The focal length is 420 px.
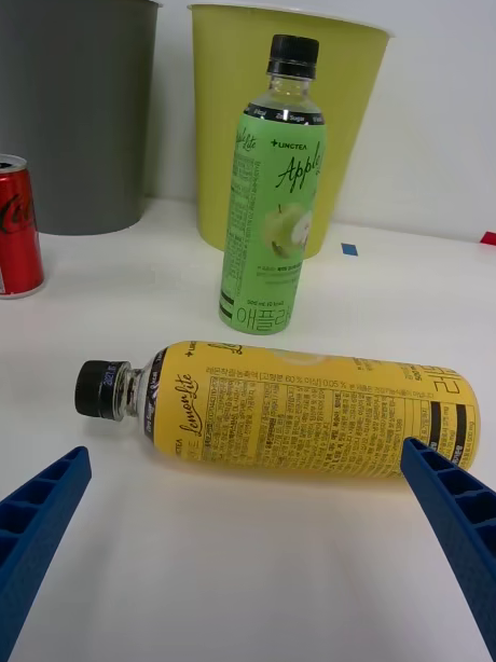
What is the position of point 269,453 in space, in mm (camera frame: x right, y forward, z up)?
(10, 210, -61)

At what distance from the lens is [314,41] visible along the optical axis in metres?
0.257

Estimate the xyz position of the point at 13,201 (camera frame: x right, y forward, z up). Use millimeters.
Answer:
(-178, 317, 98)

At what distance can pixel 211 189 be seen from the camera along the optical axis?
46.3 centimetres

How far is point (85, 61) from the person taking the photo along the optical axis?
39.0cm

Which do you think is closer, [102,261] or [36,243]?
[36,243]

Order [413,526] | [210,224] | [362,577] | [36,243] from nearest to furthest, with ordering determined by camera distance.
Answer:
[362,577]
[413,526]
[36,243]
[210,224]

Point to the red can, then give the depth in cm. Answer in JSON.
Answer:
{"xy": [12, 239], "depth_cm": 32.8}

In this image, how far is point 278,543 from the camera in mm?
203

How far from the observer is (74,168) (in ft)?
1.449

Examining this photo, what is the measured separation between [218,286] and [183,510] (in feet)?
0.813

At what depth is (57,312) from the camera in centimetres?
34.6

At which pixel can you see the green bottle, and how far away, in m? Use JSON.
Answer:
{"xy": [273, 212], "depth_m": 0.293}

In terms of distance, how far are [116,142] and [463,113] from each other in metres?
0.443

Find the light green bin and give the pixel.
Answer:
(231, 115)

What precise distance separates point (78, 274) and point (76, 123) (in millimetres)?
154

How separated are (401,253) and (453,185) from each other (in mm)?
148

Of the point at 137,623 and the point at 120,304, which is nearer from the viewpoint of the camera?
the point at 137,623

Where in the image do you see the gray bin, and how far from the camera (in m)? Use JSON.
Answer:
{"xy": [74, 105], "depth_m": 0.408}

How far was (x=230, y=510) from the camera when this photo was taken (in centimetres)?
21.5

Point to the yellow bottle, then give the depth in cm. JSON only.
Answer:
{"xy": [303, 411], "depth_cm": 20.4}

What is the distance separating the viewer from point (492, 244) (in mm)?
648
